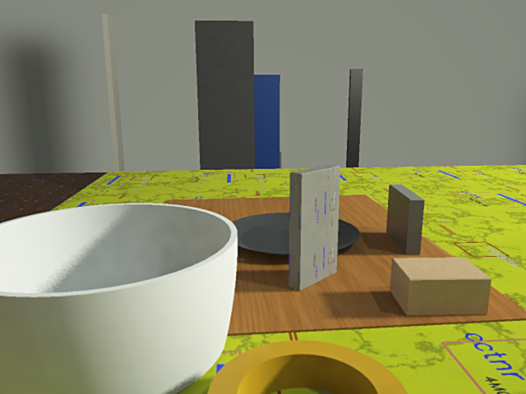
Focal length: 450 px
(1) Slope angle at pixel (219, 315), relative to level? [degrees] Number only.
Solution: 82
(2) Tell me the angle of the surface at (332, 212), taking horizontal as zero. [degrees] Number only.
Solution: 90
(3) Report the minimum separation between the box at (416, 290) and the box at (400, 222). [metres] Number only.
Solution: 0.091
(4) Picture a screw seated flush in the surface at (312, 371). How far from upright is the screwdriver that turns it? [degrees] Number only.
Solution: 90
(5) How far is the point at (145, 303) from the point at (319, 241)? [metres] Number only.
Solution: 0.219
